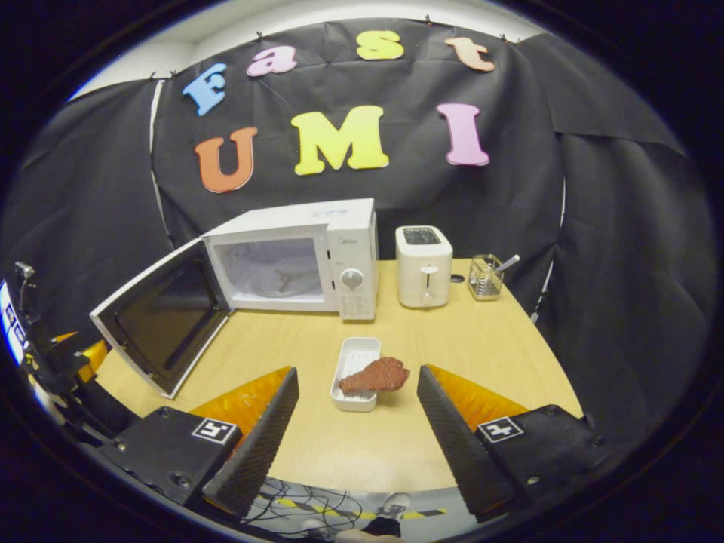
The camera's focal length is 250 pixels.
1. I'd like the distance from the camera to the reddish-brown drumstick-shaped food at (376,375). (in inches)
12.3 in
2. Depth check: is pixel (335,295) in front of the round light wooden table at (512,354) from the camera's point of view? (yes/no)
no
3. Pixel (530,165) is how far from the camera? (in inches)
26.6 in
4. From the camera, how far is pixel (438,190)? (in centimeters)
80.2 cm
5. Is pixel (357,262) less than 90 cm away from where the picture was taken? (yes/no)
yes
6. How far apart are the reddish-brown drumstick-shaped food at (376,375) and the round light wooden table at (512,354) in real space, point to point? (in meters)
0.290 m
